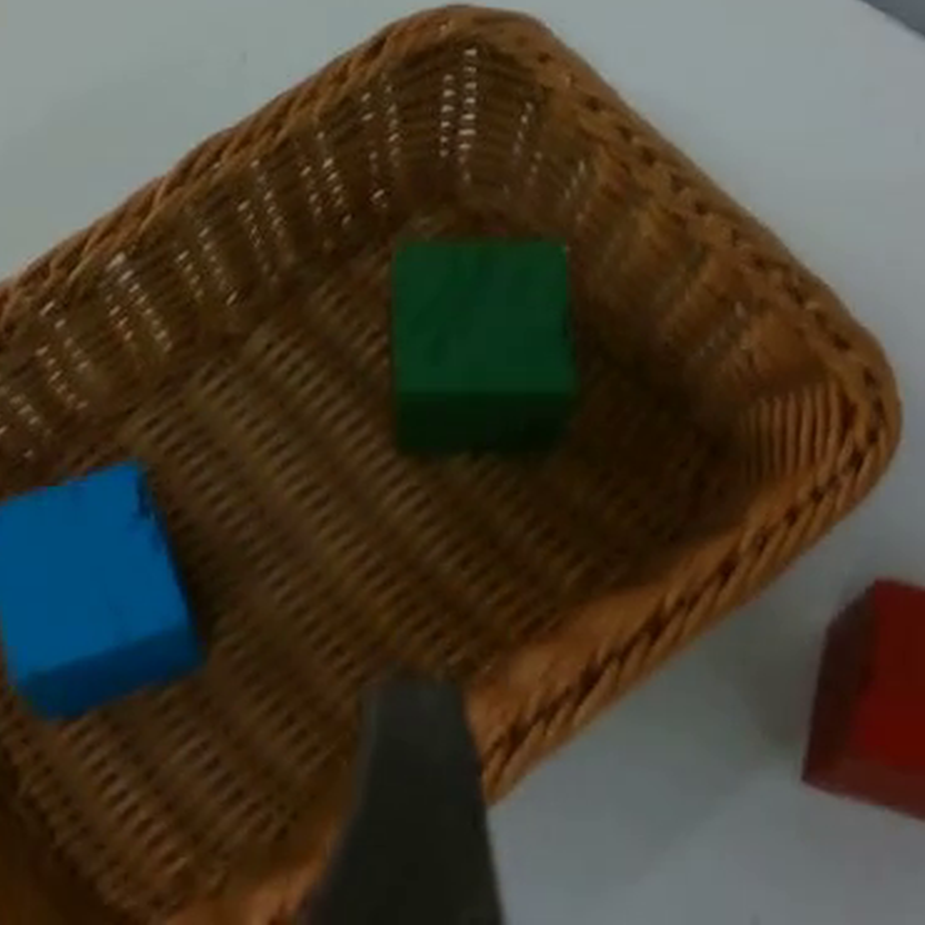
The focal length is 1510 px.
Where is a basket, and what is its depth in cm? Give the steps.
Pixel: (699, 253)
Opposite edges: (112, 215), (498, 794)
Size in the image = √((498 − 112)² + (794 − 215)²) = 696 px
Actual size ≈ 19.5 cm
Distance from the camera = focal length × actual size ÷ size in the image = 1510 × 19.5 ÷ 696 = 42.3 cm
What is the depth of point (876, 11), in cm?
54.1
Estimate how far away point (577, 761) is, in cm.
43.7
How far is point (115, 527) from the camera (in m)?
0.411
